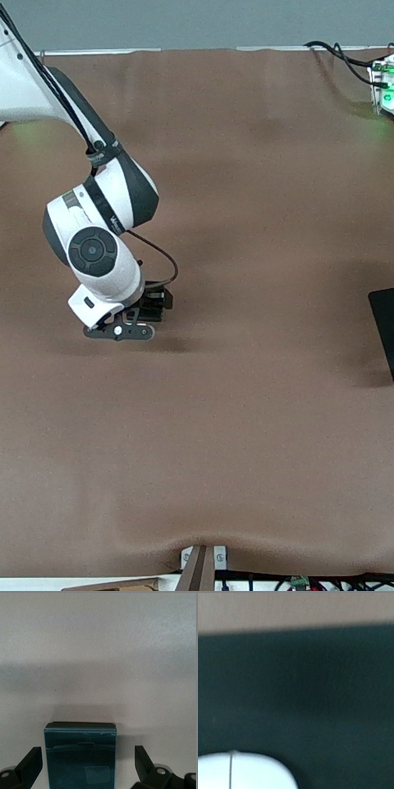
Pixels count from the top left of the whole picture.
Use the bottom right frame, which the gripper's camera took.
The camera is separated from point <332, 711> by 159 mm.
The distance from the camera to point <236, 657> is 154 mm.
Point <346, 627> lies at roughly 155 mm from the camera.
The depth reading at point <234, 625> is 152 mm.
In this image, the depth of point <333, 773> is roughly 162 mm.
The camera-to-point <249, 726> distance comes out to 158 mm.
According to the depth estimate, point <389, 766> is 163 mm from the camera.
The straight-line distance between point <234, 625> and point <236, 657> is 13 mm.
